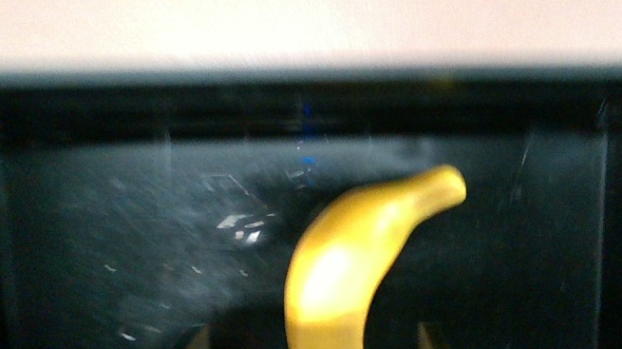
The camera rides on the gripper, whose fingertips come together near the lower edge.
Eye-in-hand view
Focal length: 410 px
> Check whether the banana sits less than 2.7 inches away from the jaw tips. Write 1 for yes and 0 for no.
1
